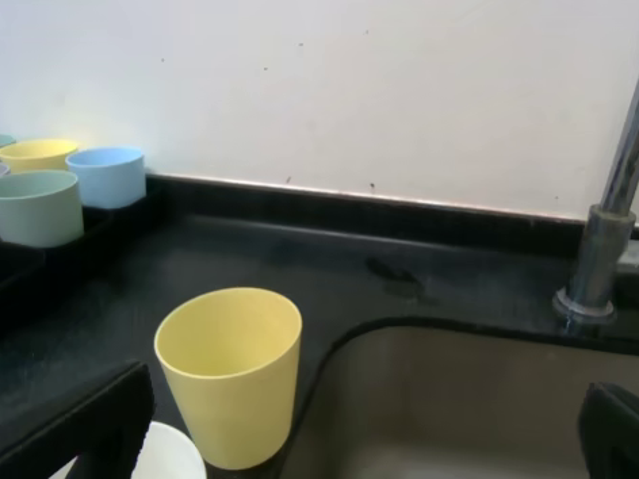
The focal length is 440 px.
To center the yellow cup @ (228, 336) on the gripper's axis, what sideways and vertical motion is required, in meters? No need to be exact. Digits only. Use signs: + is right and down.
(-0.09, 0.11)
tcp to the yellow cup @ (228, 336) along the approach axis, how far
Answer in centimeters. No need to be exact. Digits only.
14
